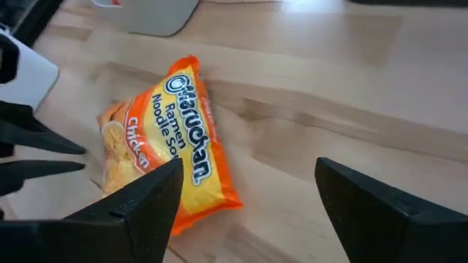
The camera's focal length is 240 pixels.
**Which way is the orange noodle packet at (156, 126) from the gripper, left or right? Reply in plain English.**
Going by the photo, left.

